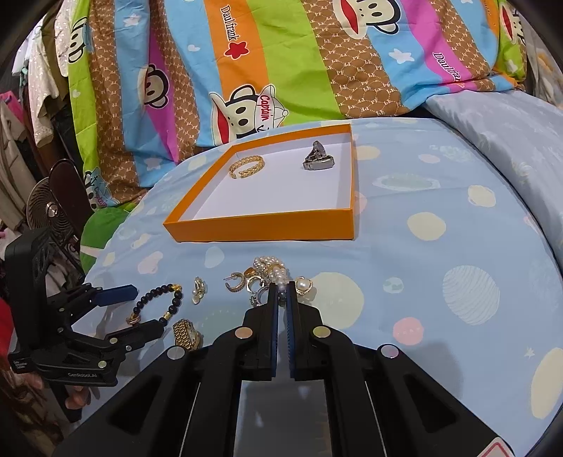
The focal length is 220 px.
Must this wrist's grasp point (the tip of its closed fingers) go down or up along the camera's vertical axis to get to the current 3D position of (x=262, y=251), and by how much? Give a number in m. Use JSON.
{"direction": "up", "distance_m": 0.023}

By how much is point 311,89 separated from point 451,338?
0.540 m

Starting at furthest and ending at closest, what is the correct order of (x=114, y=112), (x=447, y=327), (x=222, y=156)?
(x=114, y=112), (x=222, y=156), (x=447, y=327)

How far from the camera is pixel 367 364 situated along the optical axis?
0.217 feet

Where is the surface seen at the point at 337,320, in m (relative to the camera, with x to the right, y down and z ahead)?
(0.035, 0.054, 0.130)

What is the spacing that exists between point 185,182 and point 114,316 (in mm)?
283

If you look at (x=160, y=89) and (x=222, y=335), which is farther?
(x=160, y=89)

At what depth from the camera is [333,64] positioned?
0.392 metres

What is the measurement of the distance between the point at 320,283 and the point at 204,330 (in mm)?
98

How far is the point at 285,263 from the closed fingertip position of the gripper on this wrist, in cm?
5.0

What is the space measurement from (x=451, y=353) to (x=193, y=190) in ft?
1.049

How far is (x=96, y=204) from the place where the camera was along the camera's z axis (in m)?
0.517

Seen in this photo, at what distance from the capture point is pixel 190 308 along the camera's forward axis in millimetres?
174

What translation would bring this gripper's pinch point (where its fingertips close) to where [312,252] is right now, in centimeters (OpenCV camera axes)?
(2.3, -2.3, 4.6)

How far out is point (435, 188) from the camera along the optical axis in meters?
0.180

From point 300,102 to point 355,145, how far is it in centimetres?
25.1

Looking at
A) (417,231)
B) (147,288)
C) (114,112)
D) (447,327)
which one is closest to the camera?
(447,327)

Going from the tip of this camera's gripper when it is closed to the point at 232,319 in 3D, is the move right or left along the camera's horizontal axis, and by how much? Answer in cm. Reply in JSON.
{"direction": "left", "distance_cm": 3.9}

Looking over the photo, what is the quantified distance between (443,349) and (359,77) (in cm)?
54.0

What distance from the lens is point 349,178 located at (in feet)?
0.764

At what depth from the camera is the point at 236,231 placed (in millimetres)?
201

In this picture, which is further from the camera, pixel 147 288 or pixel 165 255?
pixel 165 255

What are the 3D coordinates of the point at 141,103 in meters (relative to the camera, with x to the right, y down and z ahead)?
(-0.451, -0.426, 0.487)

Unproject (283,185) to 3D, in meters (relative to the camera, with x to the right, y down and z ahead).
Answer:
(0.001, -0.064, 0.266)

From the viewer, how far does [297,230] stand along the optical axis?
0.179 metres

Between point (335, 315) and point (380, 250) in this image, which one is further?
point (380, 250)

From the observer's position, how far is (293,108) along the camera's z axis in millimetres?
464
